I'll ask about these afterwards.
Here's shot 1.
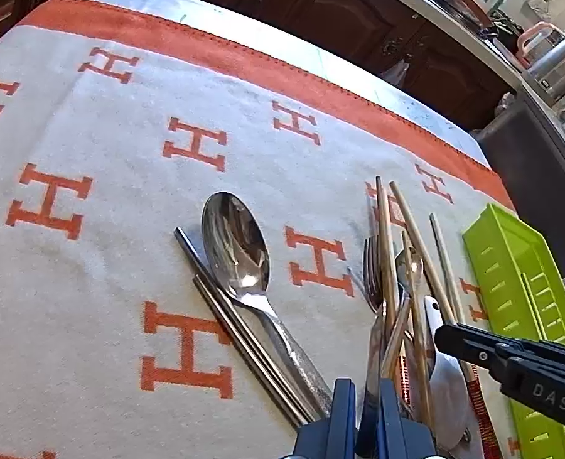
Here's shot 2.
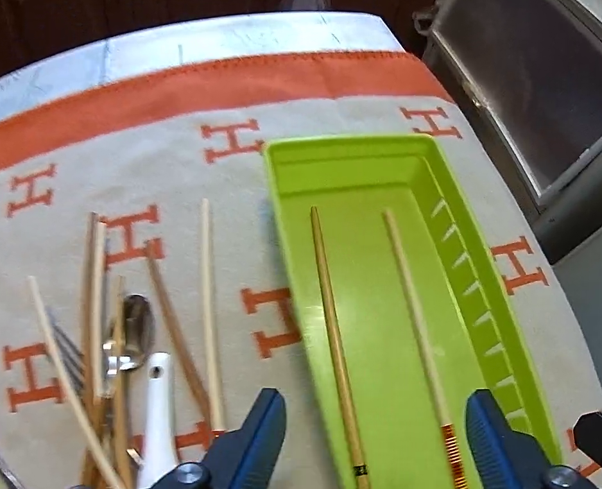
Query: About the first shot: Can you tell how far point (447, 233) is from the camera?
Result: Approximately 36.0 centimetres.
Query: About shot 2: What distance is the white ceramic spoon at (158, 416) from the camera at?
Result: Approximately 19.1 centimetres.
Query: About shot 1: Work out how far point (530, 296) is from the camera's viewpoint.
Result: Approximately 36.9 centimetres.
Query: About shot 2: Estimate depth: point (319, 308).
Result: Approximately 23.6 centimetres.
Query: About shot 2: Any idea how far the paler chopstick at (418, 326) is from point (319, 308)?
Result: Approximately 6.3 centimetres.
